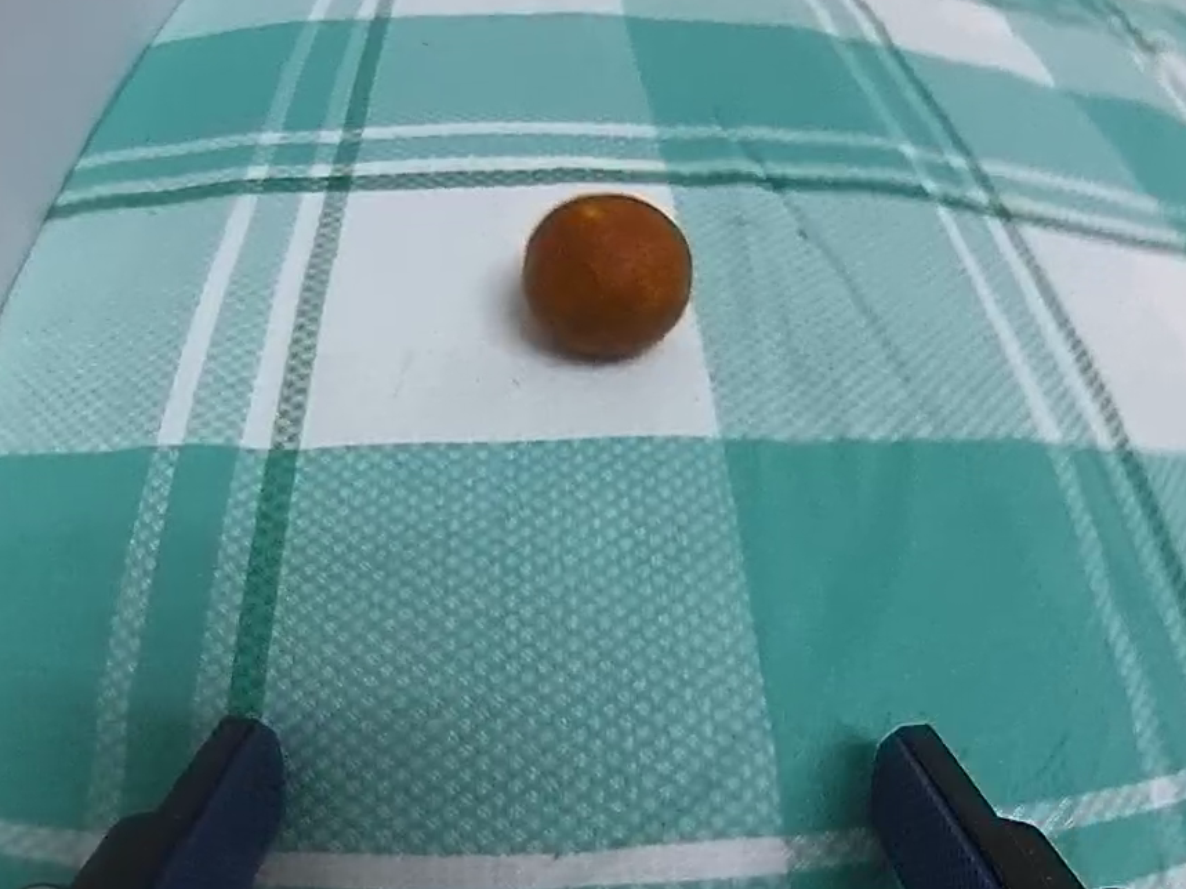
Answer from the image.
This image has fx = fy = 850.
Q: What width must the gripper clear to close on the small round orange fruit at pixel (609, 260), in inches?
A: 1.2
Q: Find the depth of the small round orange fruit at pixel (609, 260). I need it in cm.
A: 14.4
